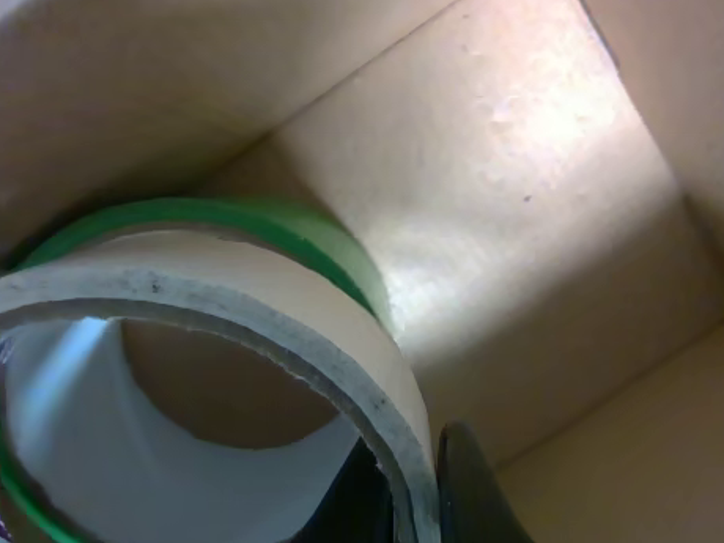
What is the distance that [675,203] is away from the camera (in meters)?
0.155

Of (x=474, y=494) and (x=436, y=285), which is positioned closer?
(x=474, y=494)

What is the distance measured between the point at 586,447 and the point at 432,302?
0.065m

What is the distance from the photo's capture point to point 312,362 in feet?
0.226

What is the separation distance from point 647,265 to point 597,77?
0.203 ft

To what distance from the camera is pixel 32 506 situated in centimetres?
11.0

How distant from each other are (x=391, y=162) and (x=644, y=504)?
0.381 feet

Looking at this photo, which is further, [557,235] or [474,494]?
[557,235]

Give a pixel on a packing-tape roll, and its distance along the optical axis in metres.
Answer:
[216, 293], 0.067 metres

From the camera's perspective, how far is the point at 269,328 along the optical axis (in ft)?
0.223

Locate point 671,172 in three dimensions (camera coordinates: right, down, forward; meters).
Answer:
(0.098, -0.032, 0.154)

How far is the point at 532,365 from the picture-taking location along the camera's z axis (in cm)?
16.5

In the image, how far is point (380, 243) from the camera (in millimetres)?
161

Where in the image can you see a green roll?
(295, 230)

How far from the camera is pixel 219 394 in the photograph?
164 millimetres

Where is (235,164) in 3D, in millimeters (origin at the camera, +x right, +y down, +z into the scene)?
(-38, -32, 157)

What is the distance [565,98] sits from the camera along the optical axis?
0.154 metres

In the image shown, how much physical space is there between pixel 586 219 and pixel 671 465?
2.96 inches

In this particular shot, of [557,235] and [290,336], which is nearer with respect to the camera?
[290,336]
